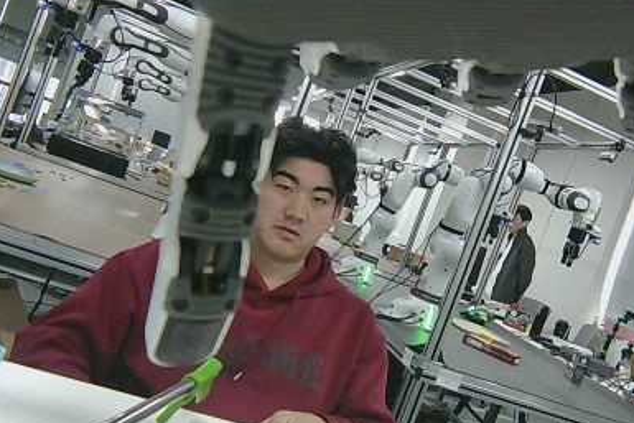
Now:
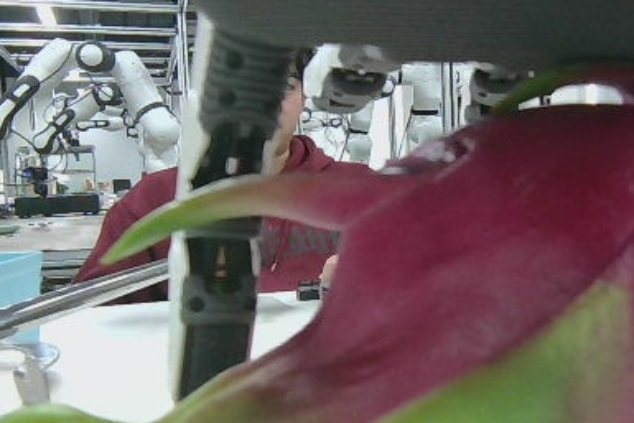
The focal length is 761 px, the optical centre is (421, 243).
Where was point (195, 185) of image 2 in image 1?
on the gripper
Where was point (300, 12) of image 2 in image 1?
on the gripper
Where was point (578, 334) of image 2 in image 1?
out of view
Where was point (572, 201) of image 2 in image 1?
out of view
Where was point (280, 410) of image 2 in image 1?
out of view
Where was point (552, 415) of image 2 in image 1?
out of view
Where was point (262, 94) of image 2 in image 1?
on the gripper
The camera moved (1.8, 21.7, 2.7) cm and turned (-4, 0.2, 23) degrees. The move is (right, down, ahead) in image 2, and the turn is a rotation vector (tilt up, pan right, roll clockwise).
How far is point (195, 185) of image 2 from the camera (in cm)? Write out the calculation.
Same point in image 1: it moves with the camera, so can't triangulate
Depth ≈ 13.8 cm
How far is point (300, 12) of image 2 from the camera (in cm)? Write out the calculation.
Same point in image 1: it moves with the camera, so can't triangulate
Depth ≈ 9.0 cm
